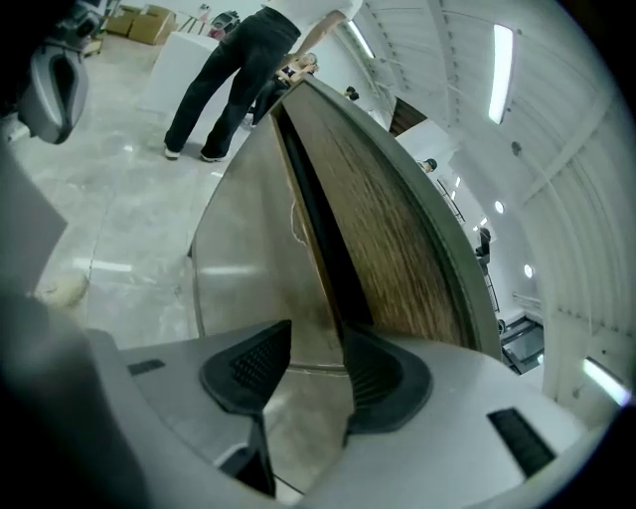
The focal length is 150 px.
Compute the depth of the cabinet door at (248, 239) in camera coordinates. Answer: Estimated at 19.5 cm.
Depth of point (232, 254) from the viewer? Answer: Roughly 22.8 cm.
i need the depth for point (259, 156) Answer: Its depth is about 20.1 cm.
Is point (274, 196) less than 20 cm from the camera? (yes/no) Answer: Yes.
I'd like the distance from the camera to point (263, 312). Answer: I'd estimate 16.0 cm.
